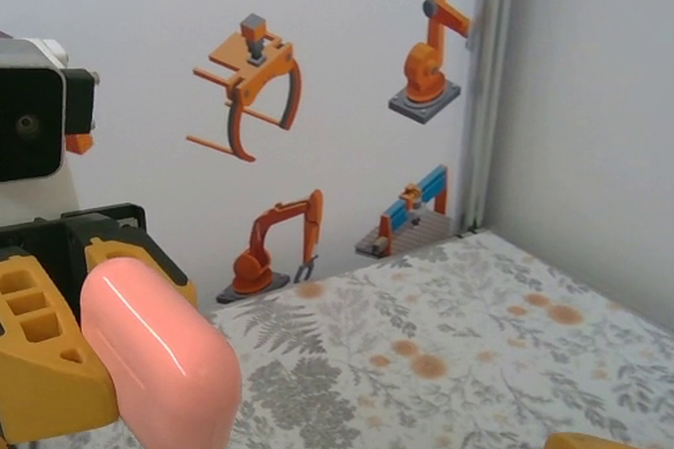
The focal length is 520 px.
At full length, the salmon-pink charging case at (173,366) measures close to 6 cm.
